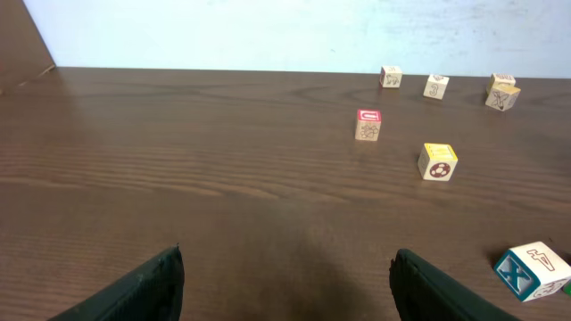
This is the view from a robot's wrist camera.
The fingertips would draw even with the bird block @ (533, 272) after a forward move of 0.079 m.
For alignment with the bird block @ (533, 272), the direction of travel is right.
